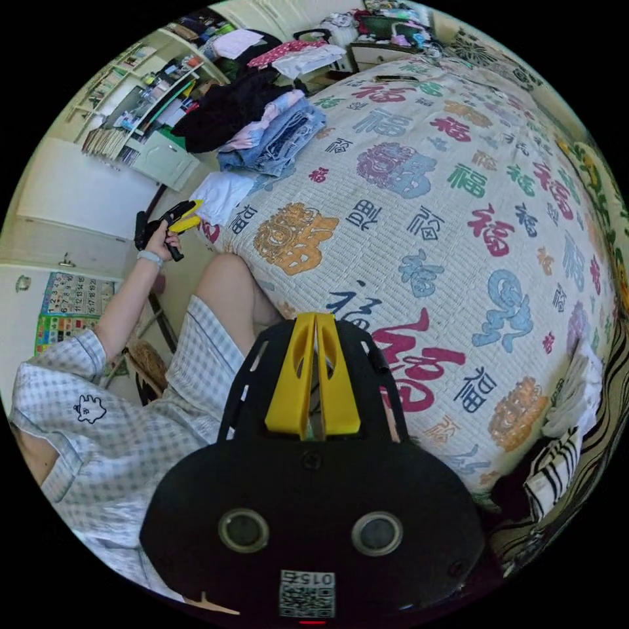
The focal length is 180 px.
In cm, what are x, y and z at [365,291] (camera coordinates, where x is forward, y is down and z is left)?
(30.4, -4.8, -8.7)

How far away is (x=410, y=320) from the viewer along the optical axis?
28.0cm

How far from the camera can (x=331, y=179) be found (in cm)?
32.8

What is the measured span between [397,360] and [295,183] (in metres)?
0.429

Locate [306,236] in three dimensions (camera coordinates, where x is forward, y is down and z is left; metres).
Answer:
(0.342, -0.166, 0.017)

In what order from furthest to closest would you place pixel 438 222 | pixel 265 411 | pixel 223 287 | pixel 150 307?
pixel 150 307
pixel 223 287
pixel 438 222
pixel 265 411

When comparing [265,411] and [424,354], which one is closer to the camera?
[265,411]

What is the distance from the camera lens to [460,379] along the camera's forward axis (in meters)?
0.248

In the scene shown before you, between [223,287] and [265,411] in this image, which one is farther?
[223,287]

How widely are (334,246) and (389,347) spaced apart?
0.206 meters

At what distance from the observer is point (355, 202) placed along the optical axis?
1.024 ft

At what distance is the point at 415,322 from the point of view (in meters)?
0.278

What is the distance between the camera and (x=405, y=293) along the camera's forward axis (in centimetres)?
28.3

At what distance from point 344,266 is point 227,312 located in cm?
24.2

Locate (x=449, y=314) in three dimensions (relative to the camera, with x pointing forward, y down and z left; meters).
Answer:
(0.258, -0.010, -0.224)

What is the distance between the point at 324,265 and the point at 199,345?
0.277 metres

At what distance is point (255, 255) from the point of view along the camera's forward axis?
368 mm

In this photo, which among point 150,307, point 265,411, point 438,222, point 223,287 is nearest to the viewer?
point 265,411

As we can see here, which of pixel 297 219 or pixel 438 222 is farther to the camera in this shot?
pixel 297 219

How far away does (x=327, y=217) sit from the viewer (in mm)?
329

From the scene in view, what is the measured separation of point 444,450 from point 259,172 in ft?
2.554

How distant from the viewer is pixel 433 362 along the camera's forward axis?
0.267 metres

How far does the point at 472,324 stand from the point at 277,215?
0.439m
